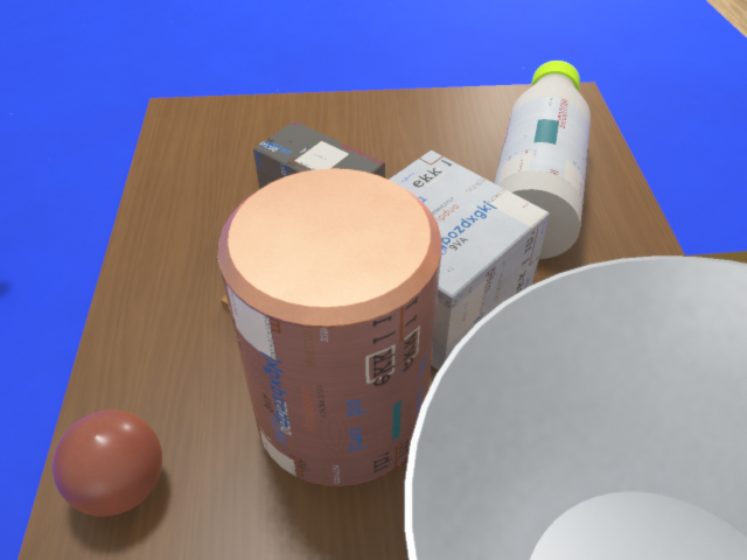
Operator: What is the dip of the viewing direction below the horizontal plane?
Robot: Approx. 47°.
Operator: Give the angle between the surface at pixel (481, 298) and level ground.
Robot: Approx. 90°.
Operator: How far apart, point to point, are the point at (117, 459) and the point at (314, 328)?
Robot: Approx. 0.103 meters.
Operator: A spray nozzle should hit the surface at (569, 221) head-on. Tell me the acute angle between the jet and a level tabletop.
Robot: Approx. 0°.
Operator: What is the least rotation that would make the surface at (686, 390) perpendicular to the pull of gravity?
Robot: Approx. 64°.
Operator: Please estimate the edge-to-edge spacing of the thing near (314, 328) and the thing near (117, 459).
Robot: Approx. 0.038 meters.
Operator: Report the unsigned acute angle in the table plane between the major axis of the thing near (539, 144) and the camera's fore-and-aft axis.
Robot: Approx. 15°.
